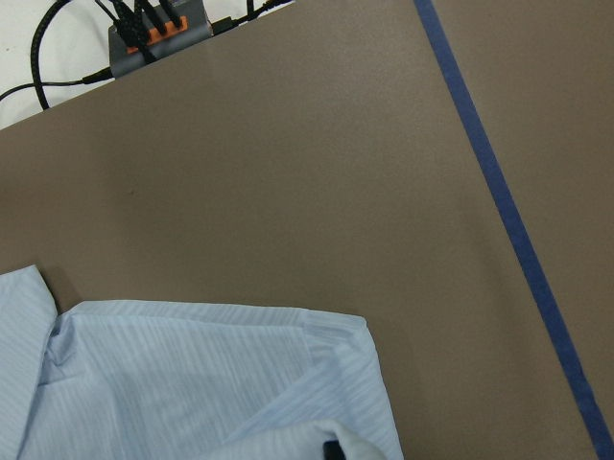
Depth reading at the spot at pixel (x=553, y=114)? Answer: 25.6 centimetres
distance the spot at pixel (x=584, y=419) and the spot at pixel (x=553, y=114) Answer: 17.0 centimetres
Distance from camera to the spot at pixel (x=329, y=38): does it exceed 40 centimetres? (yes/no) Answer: No
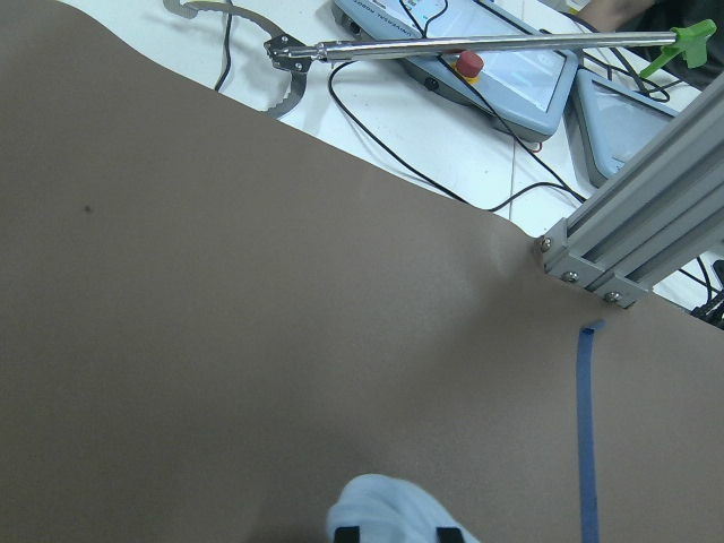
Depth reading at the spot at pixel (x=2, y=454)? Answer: 18.4 centimetres
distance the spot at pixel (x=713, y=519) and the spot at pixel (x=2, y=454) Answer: 33.7 centimetres
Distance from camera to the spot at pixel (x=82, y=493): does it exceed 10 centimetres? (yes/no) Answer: Yes
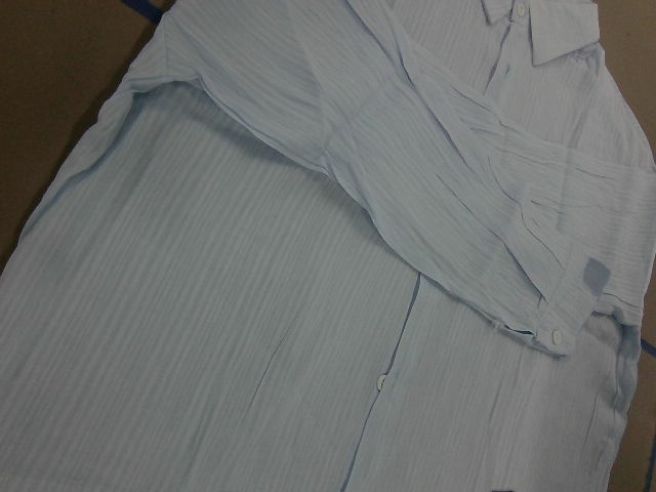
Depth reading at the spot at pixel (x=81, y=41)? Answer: 26.6 centimetres
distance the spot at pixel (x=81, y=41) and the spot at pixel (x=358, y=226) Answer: 20.5 centimetres
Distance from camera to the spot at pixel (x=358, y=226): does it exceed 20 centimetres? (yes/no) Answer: Yes
